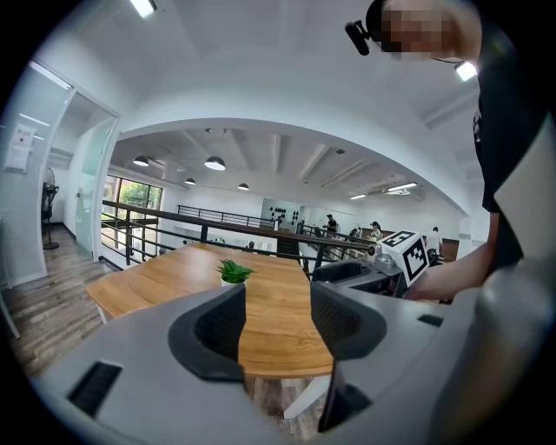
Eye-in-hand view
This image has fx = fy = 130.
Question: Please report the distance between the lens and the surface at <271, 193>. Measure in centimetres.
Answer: Maybe 647.6 centimetres.

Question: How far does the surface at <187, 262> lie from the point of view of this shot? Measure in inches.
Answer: The camera is 28.4 inches from the surface at <187, 262>.

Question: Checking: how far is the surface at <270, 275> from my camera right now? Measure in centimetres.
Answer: It's 82.7 centimetres away.

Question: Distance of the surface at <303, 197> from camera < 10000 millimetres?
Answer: yep

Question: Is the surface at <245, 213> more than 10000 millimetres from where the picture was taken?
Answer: nope

